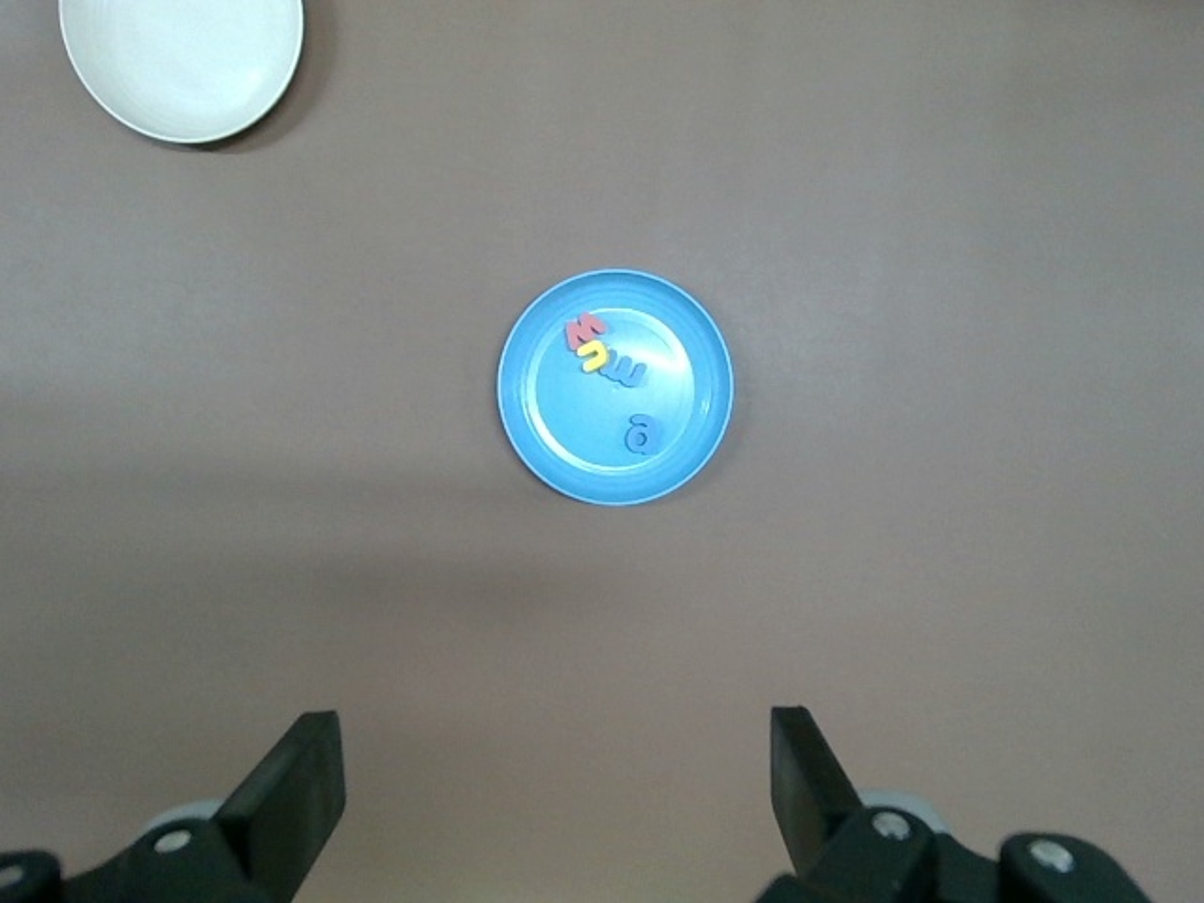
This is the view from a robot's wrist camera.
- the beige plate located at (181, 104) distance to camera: 60.8 centimetres.
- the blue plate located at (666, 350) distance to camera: 62.8 centimetres.
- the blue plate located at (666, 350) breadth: 20.0 centimetres.
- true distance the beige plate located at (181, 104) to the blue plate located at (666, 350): 46.0 centimetres.
